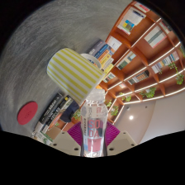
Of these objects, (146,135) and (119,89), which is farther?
(119,89)

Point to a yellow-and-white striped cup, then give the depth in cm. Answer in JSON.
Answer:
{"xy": [75, 73], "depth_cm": 10.4}

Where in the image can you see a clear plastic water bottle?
(94, 124)

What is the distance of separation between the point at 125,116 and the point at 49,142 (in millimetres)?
2486

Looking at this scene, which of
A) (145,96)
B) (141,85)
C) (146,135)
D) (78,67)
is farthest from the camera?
(145,96)

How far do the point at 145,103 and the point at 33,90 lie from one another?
2492 mm

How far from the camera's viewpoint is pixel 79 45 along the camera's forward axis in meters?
0.154

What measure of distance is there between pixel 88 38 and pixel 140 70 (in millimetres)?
1363

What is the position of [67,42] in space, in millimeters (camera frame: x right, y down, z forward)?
(-49, -94, 107)

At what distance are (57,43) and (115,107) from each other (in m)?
2.575

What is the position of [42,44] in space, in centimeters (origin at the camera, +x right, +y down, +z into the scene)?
(-6.9, -6.5, 6.1)

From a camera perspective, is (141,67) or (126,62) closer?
(141,67)

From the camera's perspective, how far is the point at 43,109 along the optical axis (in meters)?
0.217

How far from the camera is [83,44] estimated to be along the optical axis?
0.523 ft

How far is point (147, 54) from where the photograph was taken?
3.038 ft

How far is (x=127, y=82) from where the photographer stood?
68.86 inches

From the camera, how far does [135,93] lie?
1.751m

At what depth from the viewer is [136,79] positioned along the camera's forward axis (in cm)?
146.5

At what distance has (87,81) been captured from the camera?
0.343 ft
